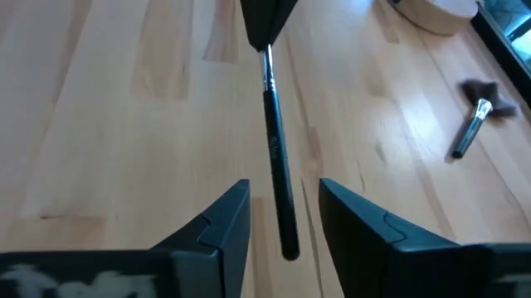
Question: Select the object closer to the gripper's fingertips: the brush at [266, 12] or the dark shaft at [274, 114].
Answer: The dark shaft

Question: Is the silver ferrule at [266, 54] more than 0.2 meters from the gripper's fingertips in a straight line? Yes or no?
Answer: No

